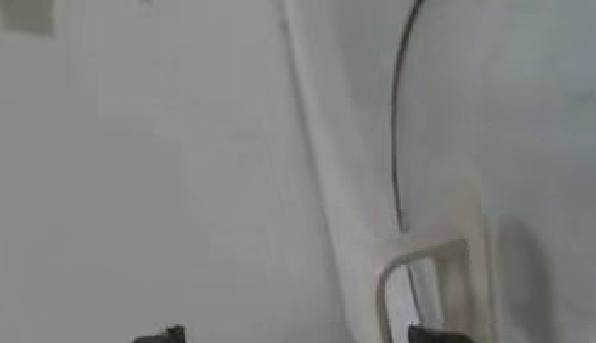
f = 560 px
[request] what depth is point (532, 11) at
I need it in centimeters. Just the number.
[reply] 19.2
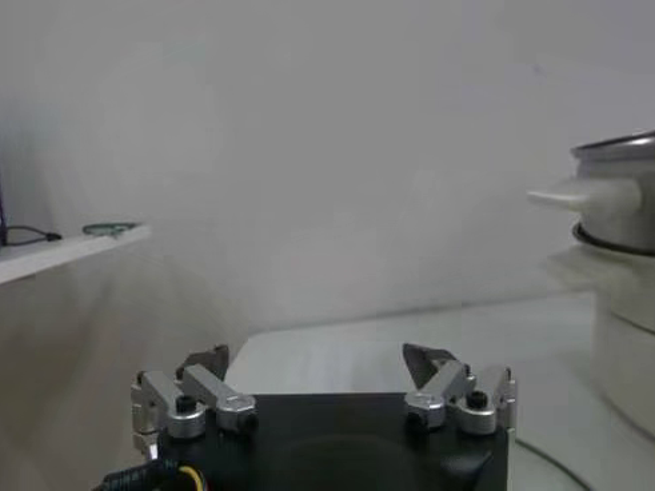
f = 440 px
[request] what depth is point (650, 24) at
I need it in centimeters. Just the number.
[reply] 60.9
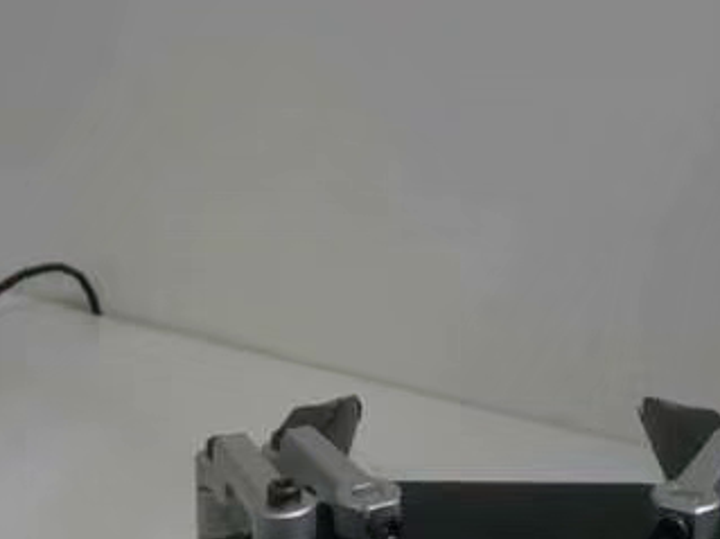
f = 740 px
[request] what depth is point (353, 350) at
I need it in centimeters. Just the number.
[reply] 57.8
